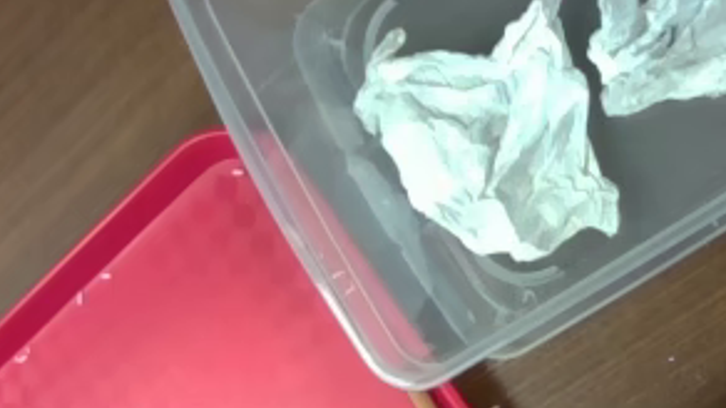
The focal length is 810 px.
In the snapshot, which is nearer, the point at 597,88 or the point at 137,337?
the point at 597,88

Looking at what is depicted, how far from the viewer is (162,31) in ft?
1.434

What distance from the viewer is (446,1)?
36.0cm

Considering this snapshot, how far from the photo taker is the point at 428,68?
33.7 cm

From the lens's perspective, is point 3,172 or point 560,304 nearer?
point 560,304

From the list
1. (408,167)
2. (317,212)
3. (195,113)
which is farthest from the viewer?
(195,113)

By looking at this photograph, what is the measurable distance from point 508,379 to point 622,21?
0.521ft

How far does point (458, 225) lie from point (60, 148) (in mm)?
239

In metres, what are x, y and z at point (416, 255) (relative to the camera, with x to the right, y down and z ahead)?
(0.025, 0.022, 0.359)

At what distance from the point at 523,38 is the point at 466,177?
0.061 m

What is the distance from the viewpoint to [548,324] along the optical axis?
33.4 cm

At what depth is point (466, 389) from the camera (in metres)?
0.354

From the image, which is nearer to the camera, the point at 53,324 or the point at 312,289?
the point at 312,289

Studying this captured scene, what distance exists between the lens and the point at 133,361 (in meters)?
0.436

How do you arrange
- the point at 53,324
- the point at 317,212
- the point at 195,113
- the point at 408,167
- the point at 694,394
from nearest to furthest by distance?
the point at 317,212 < the point at 694,394 < the point at 408,167 < the point at 195,113 < the point at 53,324

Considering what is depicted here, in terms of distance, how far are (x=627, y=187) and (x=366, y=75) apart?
5.07 inches

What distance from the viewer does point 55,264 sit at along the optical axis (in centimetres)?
46.4

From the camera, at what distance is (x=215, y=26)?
0.977 feet

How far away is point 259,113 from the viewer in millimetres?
290

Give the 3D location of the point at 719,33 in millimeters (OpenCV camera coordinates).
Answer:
(139, -67, 297)

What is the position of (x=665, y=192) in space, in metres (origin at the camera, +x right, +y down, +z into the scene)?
(0.123, -0.005, 0.313)

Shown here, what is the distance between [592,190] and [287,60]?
0.143 m

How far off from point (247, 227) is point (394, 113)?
105 millimetres
